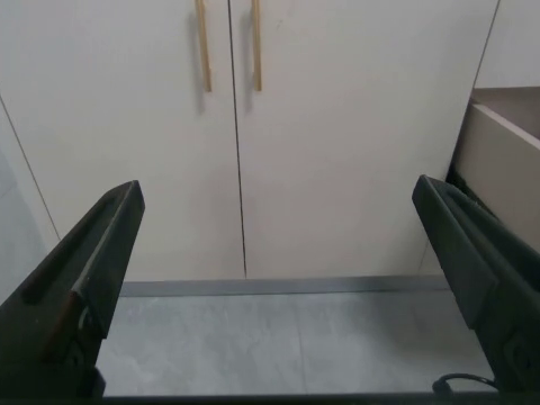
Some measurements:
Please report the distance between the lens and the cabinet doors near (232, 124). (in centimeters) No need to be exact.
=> 61 cm.
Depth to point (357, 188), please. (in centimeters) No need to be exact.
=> 70 cm.
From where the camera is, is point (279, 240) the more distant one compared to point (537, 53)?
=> Yes.
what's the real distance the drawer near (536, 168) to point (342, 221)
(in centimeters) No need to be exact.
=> 33 cm.
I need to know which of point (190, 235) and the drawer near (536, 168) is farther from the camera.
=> Point (190, 235).
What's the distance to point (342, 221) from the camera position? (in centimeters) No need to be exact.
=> 74 cm.
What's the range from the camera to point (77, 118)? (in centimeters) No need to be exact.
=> 59 cm.
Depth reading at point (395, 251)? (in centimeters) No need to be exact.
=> 79 cm.
